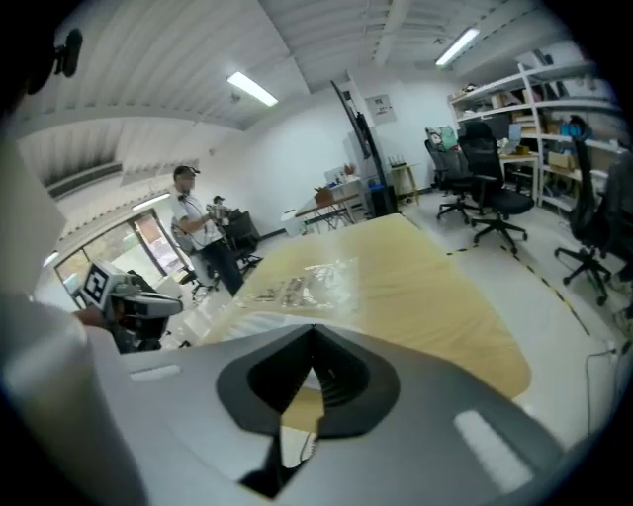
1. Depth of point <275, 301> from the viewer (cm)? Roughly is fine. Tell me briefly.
From the lens, point <275, 301> is about 36 cm away.
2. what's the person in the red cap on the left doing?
the cap is dark, not red, and they're standing near the table.
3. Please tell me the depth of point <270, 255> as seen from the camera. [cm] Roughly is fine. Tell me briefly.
Measured from the camera, point <270, 255> is 67 cm away.
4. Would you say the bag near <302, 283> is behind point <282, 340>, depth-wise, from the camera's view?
Yes.
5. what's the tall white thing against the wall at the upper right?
a shelving unit full of stuff
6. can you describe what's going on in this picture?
it's a fisheye view of a bright workshop or office space with white walls, a light wood-coloured table in the middle and a gripper in the foreground. a person in a cap is standing on the left, with another gripper-like device nearer the camera. office chairs and loaded shelves are over on the right.
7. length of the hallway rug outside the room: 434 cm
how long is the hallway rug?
434 cm
